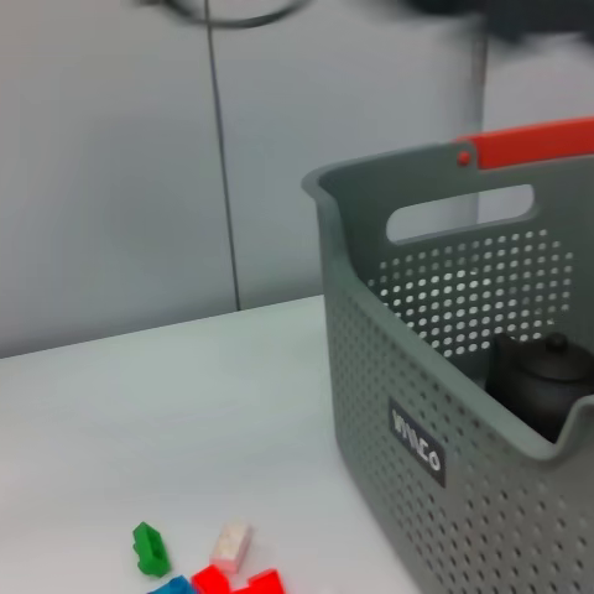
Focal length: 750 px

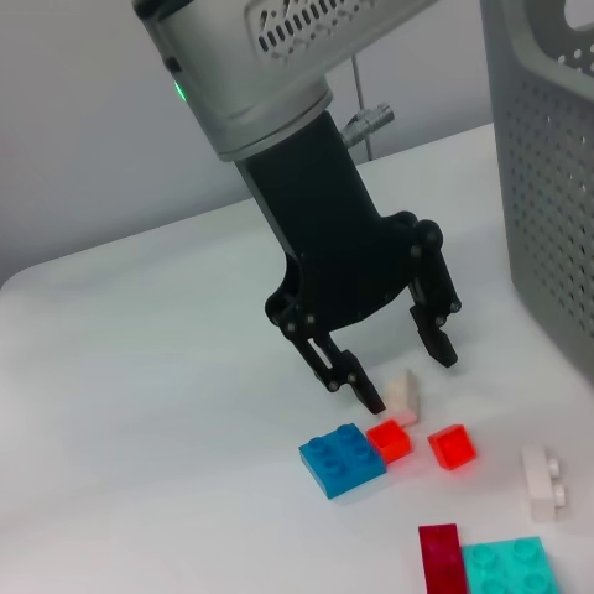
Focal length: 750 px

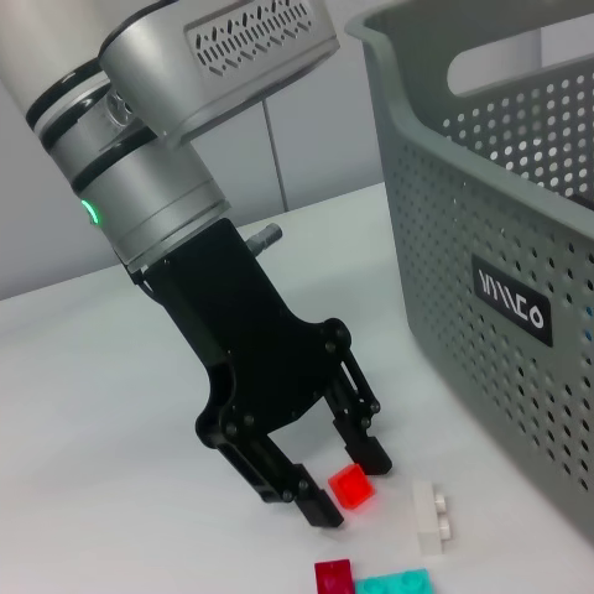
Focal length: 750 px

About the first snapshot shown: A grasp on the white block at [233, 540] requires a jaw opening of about 1.8 cm.
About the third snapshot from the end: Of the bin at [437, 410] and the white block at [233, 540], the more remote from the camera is the white block.
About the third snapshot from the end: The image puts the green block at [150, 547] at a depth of 44.2 cm.
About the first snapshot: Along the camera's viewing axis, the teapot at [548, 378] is 49.4 cm out.
